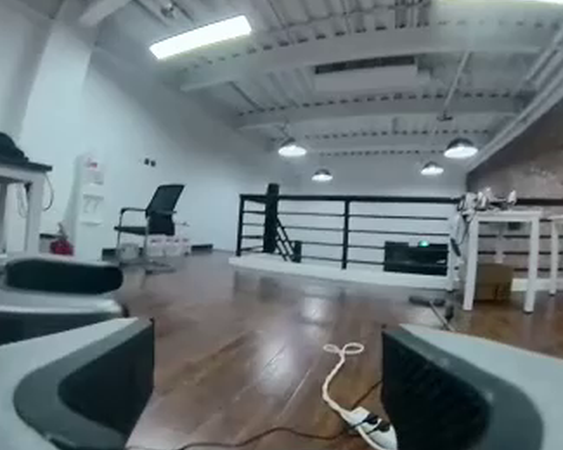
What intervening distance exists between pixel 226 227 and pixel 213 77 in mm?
2895

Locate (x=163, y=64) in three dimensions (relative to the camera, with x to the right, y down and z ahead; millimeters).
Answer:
(-1801, -2427, 3311)

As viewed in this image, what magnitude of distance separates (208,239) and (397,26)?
442.5 cm

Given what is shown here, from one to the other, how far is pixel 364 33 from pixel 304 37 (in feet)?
2.460

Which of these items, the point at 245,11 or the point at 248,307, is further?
the point at 245,11

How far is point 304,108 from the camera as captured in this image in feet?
15.341

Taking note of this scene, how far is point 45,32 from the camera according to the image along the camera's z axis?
1.687 m

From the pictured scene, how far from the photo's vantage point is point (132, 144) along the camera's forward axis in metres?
3.092

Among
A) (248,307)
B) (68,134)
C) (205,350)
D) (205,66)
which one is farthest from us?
(205,66)

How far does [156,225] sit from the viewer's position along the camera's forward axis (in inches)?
96.33

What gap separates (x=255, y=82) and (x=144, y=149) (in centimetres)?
208.1

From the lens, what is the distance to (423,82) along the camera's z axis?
2.989 m

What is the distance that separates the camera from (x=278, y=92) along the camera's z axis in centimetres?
421.0

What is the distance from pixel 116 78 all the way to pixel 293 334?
3.573 meters

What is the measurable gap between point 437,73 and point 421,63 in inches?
11.26

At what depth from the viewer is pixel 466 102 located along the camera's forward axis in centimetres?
369.7

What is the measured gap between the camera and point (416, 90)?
3.810 metres

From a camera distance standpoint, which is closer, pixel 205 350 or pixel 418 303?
pixel 205 350

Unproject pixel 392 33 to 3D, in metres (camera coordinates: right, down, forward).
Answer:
(1.328, -2.186, 2.447)

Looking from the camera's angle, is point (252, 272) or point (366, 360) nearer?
point (366, 360)

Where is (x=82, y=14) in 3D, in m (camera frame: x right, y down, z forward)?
(-2.087, -2.156, 1.771)

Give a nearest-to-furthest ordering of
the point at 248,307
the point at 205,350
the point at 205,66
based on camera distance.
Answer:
the point at 205,350 → the point at 248,307 → the point at 205,66

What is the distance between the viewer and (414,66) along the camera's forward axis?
8.862 feet
